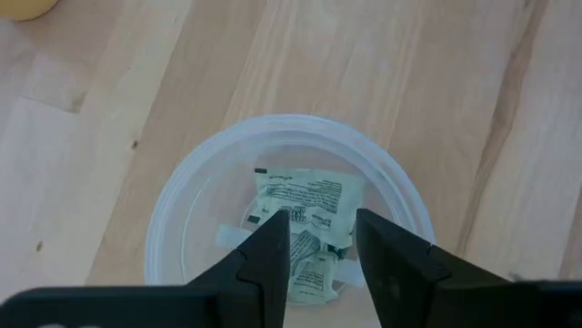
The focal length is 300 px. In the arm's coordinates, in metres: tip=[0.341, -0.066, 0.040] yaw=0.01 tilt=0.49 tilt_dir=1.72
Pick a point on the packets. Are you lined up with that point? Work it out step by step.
Packets: pixel (305, 214)
Going straight down, the gripper lands at: (319, 216)
Gap right in the image ≈ -0.007 m
Gap up in the image ≈ 0.001 m
Image right, in the arm's axes = (cos(yaw), sin(yaw)) = (cos(0.01), sin(0.01)) = (1.000, 0.010)
Image up, in the arm's axes = (-sin(yaw), cos(yaw)) = (-0.010, 1.000)
Move = gap right × image right + gap up × image up = -0.007 × (1.000, 0.010) + 0.001 × (-0.010, 1.000) = (-0.007, 0.001) m
New position = tip + move = (0.341, -0.066) + (-0.007, 0.001) = (0.334, -0.065) m
Length of the move = √((-0.007)² + 0.001²) = 0.007 m
Lined up (within 0.02 m)? 0.007 < 0.02, so yes
